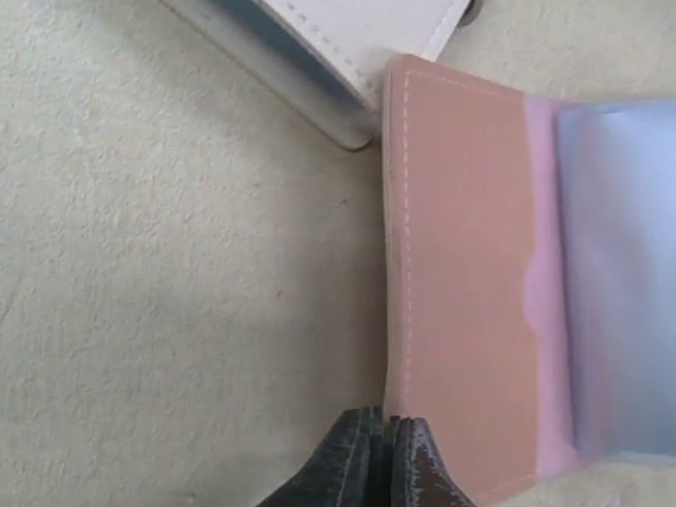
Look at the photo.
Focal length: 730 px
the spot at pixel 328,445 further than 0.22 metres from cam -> no
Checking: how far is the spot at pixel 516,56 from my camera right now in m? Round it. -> Looks like 0.20 metres.
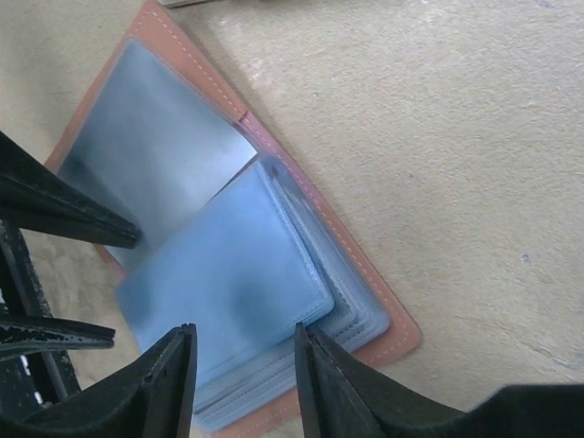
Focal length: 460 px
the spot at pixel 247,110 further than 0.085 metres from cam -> yes
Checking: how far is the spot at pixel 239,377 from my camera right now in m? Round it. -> Looks like 0.17 metres.
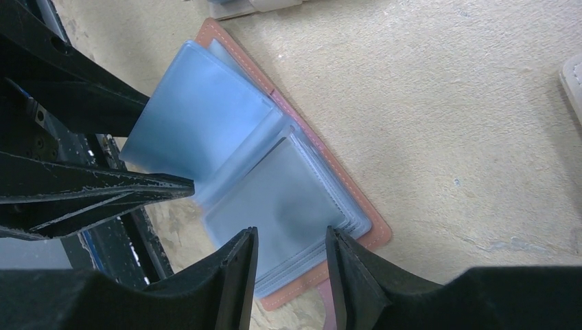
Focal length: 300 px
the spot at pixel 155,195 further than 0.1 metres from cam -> yes
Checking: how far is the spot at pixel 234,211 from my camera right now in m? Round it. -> Looks like 0.18 metres.
